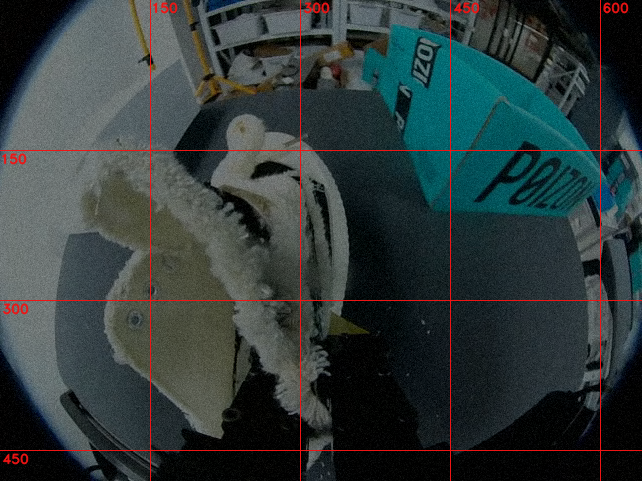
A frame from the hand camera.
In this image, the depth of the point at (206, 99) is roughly 149.5 cm.
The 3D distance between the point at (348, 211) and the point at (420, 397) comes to 20.1 cm.
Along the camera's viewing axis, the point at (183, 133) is 30.5 cm out.
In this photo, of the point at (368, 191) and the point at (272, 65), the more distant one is the point at (272, 65).
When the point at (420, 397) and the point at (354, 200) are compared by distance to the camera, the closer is the point at (420, 397).
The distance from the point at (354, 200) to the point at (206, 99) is 214.9 cm.
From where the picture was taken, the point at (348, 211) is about 22.0 cm away.
